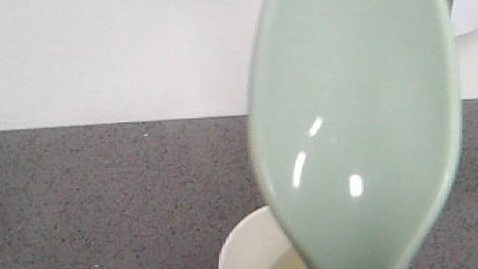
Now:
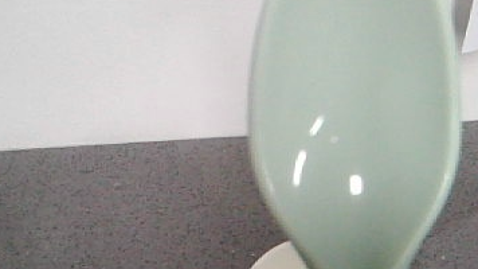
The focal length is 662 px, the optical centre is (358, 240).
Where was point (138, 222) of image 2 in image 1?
[127, 198]
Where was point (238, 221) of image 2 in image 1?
[224, 196]
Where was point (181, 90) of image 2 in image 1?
[168, 70]
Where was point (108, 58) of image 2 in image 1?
[95, 38]
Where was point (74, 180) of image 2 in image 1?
[64, 159]
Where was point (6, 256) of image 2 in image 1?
out of view
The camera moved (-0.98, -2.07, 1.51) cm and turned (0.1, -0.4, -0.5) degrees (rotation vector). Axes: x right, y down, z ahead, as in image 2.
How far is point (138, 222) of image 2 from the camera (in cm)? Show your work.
Same point in image 1: (127, 198)
Lens distortion: small
Corrected for the turn = (127, 198) rotated by (-0.1, 0.4, 0.5) degrees = (133, 197)
Parallax in y = 197 - 222 = -25 px
Pixels from centre = 197 - 240 = -43 px
Depth = (focal length * move down - pixels from centre * move ahead) / parallax = (662 * (-2.07) - (-43) * 1.51) / (-25) = (-1370.34 - (-64.93)) / (-25) = -1305.41 / (-25) = 52.2 cm
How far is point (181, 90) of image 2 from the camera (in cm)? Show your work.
Same point in image 1: (168, 70)
Lens distortion: small
Corrected for the turn = (168, 70) rotated by (-0.1, 0.4, 0.5) degrees = (175, 70)
Parallax in y = 70 - 90 = -20 px
Pixels from centre = 70 - 240 = -170 px
Depth = (focal length * move down - pixels from centre * move ahead) / parallax = (662 * (-2.07) - (-170) * 1.51) / (-20) = (-1370.34 - (-256.7)) / (-20) = -1113.64 / (-20) = 55.7 cm
